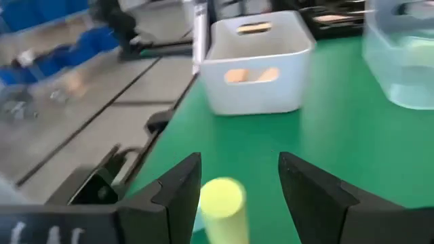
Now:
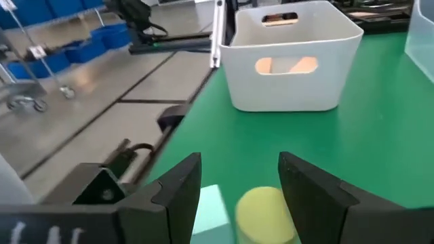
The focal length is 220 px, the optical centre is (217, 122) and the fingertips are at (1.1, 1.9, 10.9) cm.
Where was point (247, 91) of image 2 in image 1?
[222, 98]
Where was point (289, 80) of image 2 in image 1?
[256, 88]
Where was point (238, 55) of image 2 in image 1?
[212, 68]
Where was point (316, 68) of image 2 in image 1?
[277, 78]
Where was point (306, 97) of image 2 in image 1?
[272, 101]
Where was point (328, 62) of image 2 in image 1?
[287, 72]
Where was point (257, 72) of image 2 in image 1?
[229, 82]
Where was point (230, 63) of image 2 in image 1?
[206, 74]
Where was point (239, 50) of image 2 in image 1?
[212, 64]
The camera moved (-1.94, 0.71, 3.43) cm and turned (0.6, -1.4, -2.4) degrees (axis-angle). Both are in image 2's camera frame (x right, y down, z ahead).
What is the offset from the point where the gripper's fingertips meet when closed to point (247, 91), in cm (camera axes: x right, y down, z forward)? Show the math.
In image 1: (222, 98)
Lens distortion: small
Without the rotation = (222, 98) rotated by (-0.6, 1.4, 2.4) degrees = (228, 101)
Shift in x = 228 - 247 = -19 px
Pixels from centre = 228 - 217 = 11 px
Depth = (focal length * move right - pixels from centre * move ahead) / shift = (220 * (-1.94) - 11 * 3.43) / (-19) = (-426.8 - 37.73) / (-19) = -464.53 / (-19) = 24.4 cm
Right of the camera = (x - centre x) * depth / focal length = (247 - 217) * 24.4 / 220 = 3.3 cm
Down from the camera = (y - centre y) * depth / focal length = (91 - 122) * 24.4 / 220 = -3.4 cm
From the fingertips = (right, down, depth) - fingertips = (3.3, -3.4, 24.4) - (1.1, 1.9, 10.9) = (2.2, -5.3, 13.5) cm
Between the fingers? no
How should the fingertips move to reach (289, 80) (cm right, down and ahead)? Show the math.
In image 1: (256, 88)
Lens distortion: small
Without the rotation = (256, 88) rotated by (-0.6, 1.4, 2.4) degrees = (263, 92)
Shift in x = 263 - 289 = -26 px
Pixels from centre = 263 - 217 = 46 px
Depth = (focal length * move right - pixels from centre * move ahead) / shift = (220 * (-1.94) - 46 * 3.43) / (-26) = (-426.8 - 157.78) / (-26) = -584.58 / (-26) = 22.5 cm
Right of the camera = (x - centre x) * depth / focal length = (289 - 217) * 22.5 / 220 = 7.4 cm
Down from the camera = (y - centre y) * depth / focal length = (80 - 122) * 22.5 / 220 = -4.3 cm
From the fingertips = (right, down, depth) - fingertips = (7.4, -4.3, 22.5) - (1.1, 1.9, 10.9) = (6.3, -6.2, 11.6) cm
Between the fingers? no
